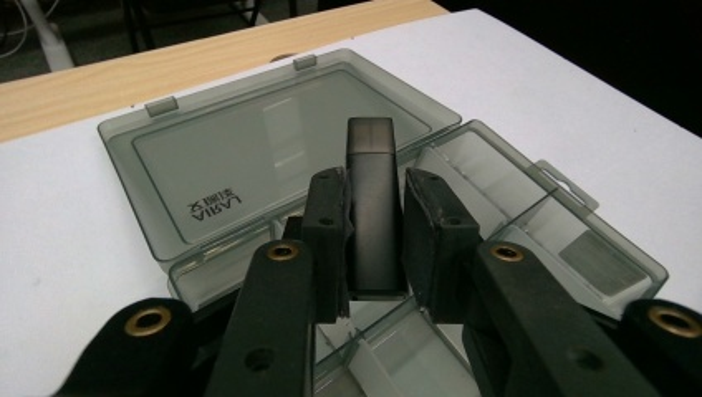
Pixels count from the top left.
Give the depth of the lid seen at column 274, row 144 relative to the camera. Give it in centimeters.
24.2
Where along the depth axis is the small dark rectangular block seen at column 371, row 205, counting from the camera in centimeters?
9.6
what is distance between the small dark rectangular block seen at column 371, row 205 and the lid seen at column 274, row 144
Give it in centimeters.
16.2
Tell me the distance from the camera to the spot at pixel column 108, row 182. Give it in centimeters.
21.4
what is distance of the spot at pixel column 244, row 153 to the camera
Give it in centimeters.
23.4
